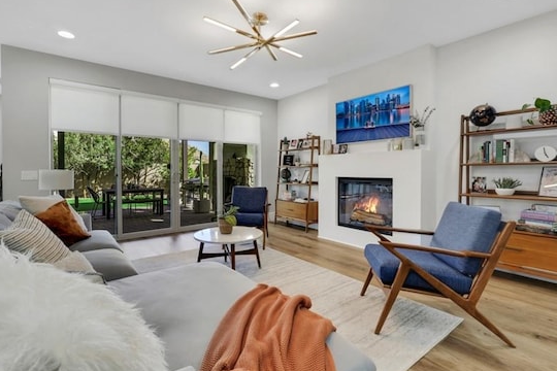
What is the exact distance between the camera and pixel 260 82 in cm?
510

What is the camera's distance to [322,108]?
5.38 m

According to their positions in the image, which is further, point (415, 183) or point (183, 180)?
point (183, 180)

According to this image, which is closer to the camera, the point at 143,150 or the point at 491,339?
the point at 491,339

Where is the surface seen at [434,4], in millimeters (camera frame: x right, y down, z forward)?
(1527, -1779, 2697)

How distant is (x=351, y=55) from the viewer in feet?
12.7

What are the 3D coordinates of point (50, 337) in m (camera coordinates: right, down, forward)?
(-0.46, 0.30, 0.55)

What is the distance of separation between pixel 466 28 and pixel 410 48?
65 centimetres

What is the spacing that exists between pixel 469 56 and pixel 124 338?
170 inches

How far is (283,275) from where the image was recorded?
3.08 metres

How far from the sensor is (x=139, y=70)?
4.40 m

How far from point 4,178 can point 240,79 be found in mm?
3702

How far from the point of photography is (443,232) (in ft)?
8.19

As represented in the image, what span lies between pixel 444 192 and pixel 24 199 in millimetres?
4601

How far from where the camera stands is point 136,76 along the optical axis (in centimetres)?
444

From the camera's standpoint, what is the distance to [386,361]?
69.9 inches

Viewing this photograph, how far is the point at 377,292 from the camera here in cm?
269

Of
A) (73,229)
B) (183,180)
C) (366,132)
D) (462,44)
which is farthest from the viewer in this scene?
(183,180)

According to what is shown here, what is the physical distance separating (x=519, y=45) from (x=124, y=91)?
5.28 meters

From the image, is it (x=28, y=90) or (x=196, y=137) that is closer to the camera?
(x=28, y=90)

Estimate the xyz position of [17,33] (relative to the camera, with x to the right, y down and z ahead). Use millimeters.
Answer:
(-3117, -1815, 3102)

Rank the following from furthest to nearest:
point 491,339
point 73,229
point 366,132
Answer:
point 366,132 > point 73,229 > point 491,339

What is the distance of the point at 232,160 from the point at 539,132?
4722 millimetres
